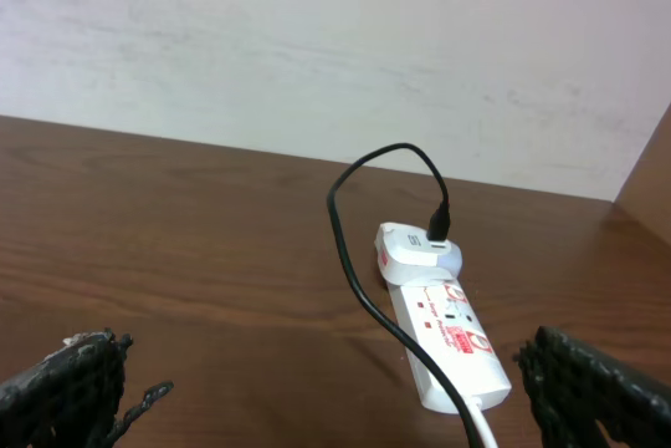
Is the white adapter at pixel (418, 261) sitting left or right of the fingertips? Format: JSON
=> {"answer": "right"}
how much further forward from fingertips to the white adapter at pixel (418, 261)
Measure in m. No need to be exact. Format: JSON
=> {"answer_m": 0.23}
